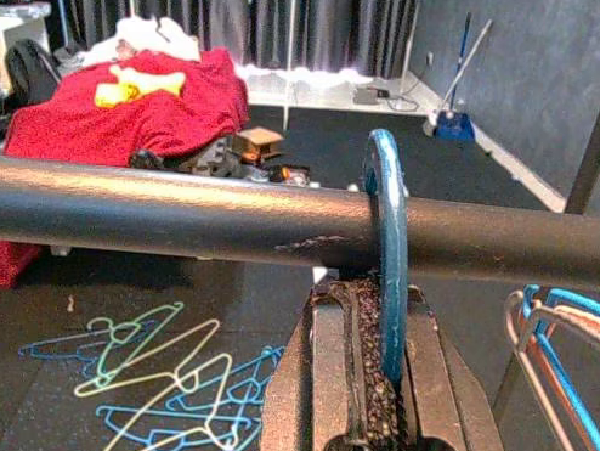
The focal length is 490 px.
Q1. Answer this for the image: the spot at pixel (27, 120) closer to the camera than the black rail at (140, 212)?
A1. no

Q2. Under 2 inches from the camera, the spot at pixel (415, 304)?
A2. no

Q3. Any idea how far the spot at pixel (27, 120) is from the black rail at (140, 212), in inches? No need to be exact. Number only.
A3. 51

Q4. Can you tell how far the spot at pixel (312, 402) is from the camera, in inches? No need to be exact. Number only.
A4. 3

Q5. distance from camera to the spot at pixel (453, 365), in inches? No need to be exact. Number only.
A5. 3

